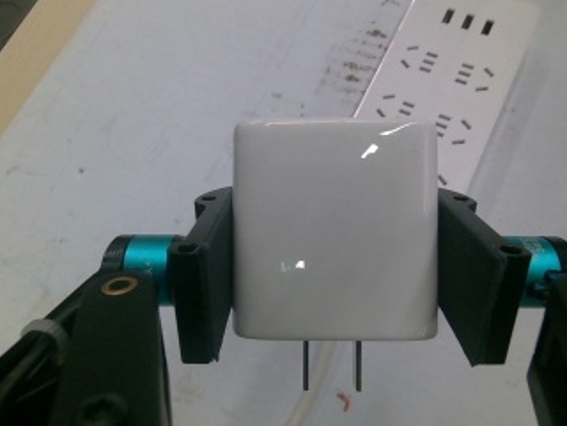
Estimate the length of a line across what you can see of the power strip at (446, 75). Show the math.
True size ≈ 8.6 cm
Edge pixels: (390, 47), (504, 104)
Apparent size = √((504 − 390)² + (104 − 47)²) = 127 px
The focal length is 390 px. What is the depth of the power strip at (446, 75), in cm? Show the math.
Depth = focal length × true size / apparent size = 390 × 8.6 / 127 = 26.4 cm
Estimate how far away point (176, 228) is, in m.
0.289
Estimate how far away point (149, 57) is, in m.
0.337
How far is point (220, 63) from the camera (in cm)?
32.4
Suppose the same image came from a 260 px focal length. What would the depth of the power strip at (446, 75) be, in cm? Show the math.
Depth = focal length × true size / apparent size = 260 × 8.6 / 127 = 17.6 cm
